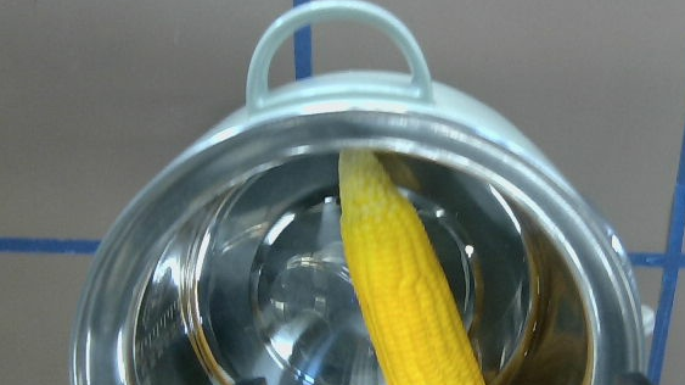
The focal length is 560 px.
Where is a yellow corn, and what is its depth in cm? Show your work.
Pixel: (430, 367)
Opposite edges: (366, 324), (451, 295)
Size in pixels = √((451 − 366)² + (324 − 295)²) = 90 px
Physical size ≈ 4.5 cm
Depth = focal length × physical size / size in pixels = 560 × 4.5 / 90 = 28.0 cm
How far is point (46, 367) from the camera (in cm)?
38.0
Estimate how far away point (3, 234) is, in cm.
35.7
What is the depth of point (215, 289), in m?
0.32
